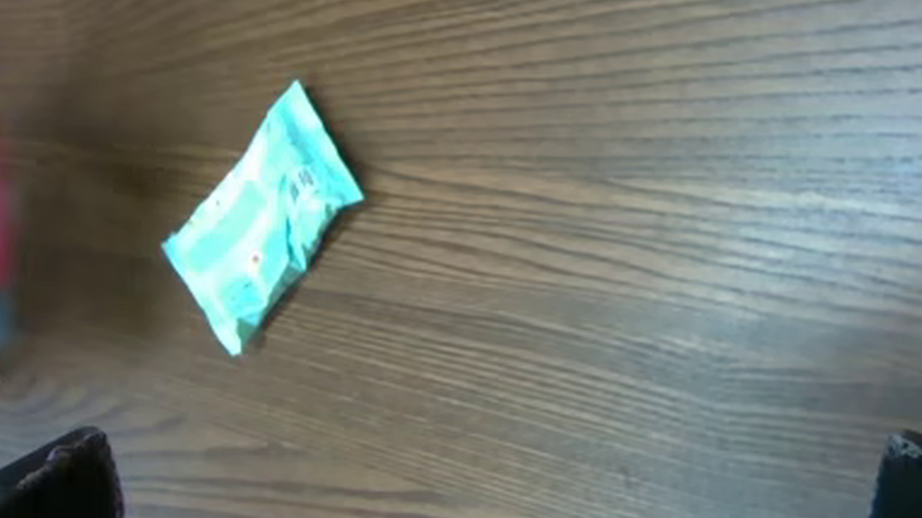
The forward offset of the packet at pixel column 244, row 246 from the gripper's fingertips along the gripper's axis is 30.4 cm.
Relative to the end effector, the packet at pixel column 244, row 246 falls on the left.
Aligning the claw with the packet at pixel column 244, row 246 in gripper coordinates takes 13.8 cm to the left and 13.7 cm down.
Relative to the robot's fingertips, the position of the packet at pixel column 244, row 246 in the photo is higher.
